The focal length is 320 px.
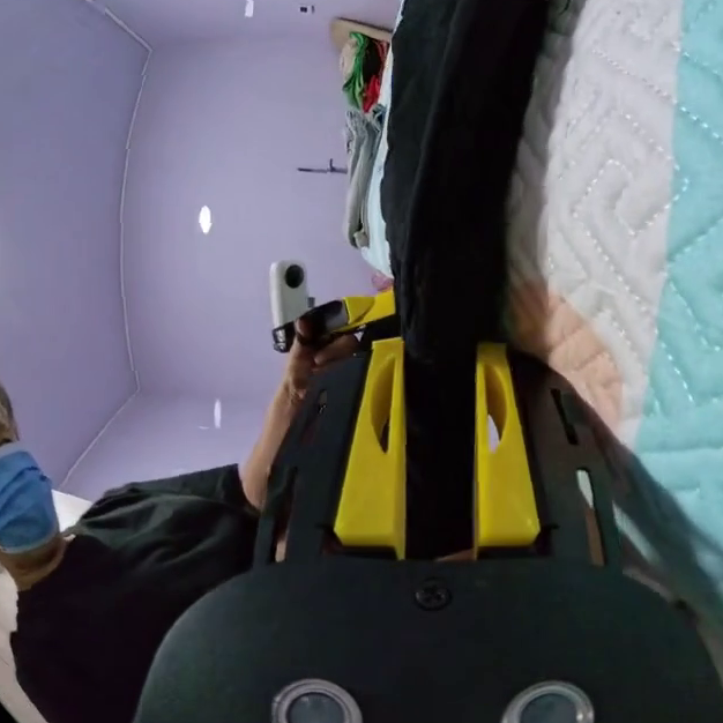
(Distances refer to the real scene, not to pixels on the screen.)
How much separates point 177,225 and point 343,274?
4.956 feet

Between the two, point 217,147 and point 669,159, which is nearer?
point 669,159

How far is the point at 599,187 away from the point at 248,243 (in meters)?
2.821

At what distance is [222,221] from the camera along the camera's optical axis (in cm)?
245.2

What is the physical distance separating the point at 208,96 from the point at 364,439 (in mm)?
3148

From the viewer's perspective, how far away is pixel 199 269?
8.526ft

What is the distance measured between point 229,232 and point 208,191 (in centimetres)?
39.5

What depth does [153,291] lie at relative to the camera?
263.8 cm

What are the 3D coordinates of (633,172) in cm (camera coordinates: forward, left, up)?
(4.9, -6.1, 4.5)

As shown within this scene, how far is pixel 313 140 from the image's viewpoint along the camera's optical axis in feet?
7.186

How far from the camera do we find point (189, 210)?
2397 millimetres

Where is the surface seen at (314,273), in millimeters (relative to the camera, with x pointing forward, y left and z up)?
(2637, 401, 716)

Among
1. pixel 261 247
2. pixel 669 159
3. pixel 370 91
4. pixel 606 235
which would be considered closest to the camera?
pixel 669 159

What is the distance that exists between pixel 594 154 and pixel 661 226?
0.030 m

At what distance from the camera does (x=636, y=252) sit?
0.054 metres

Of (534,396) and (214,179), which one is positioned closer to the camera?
(534,396)

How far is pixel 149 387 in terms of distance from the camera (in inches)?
118.58

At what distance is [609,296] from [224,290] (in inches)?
116.44

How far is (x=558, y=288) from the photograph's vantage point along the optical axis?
86 millimetres

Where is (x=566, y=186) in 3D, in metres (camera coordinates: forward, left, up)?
(0.073, -0.057, 0.052)

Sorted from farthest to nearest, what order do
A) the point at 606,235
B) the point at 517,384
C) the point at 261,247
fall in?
1. the point at 261,247
2. the point at 517,384
3. the point at 606,235

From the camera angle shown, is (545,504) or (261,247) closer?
(545,504)

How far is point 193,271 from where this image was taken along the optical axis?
2604 mm
